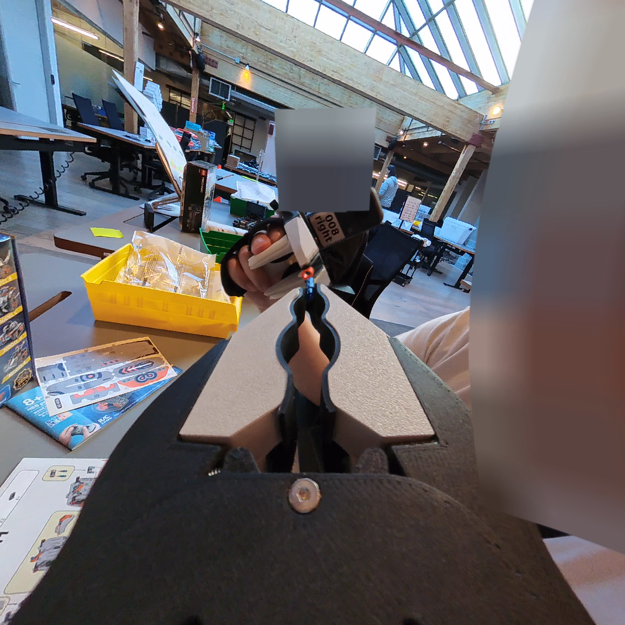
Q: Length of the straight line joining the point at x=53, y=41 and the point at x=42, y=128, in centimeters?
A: 496 centimeters
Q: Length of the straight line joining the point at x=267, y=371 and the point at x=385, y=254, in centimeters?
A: 147 centimeters
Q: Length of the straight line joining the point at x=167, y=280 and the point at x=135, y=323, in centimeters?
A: 11 centimeters
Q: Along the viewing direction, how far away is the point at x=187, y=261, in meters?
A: 0.67 meters
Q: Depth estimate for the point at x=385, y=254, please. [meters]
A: 1.45 meters
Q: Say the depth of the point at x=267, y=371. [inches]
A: 3 inches
